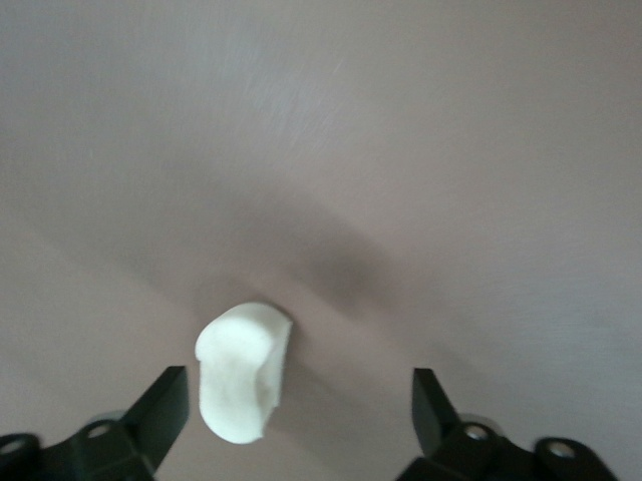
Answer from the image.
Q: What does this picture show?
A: A single white, rounded oblong object rests on a plain greyish surface, with two black gripper fingers at the bottom of the view.
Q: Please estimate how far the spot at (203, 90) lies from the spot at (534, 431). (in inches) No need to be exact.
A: 9
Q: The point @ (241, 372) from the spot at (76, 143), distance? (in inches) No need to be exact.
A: 6
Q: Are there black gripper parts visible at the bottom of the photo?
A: Yes, black gripper parts show at the bottom on both sides.
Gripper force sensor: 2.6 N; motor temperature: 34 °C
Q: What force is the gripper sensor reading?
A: The gripper force sensor reads 2.6 N.
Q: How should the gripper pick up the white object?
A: Grip its sides gently.
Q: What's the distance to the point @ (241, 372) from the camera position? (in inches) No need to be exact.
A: 7
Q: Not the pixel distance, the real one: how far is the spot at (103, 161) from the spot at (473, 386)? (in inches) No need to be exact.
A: 9
